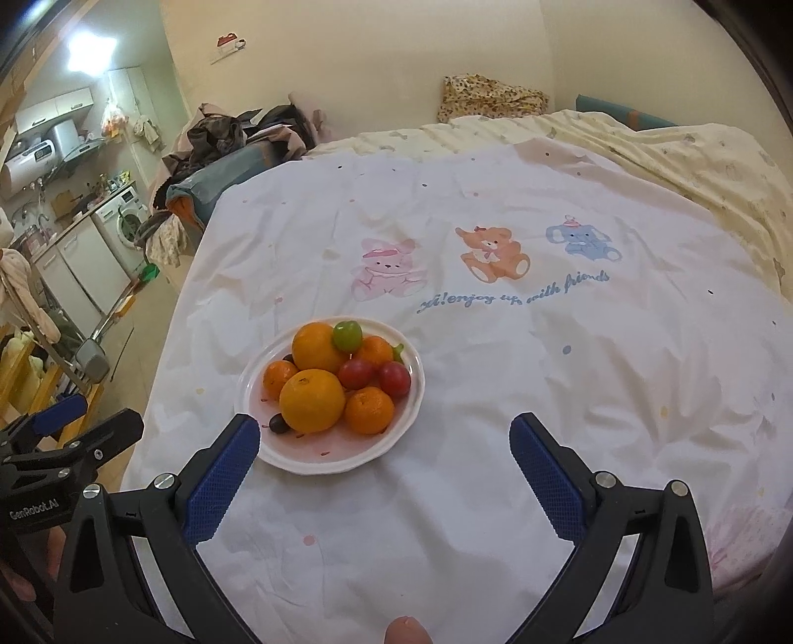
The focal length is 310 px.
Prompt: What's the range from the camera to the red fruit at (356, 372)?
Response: 11.2 in.

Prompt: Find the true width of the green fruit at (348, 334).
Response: 1.2 in.

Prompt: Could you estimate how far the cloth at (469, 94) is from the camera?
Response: 46.8 in.

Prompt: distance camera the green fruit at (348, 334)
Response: 12.0 in.

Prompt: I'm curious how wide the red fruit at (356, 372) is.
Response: 1.2 in.

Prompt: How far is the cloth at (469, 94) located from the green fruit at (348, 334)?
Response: 62.1 in.

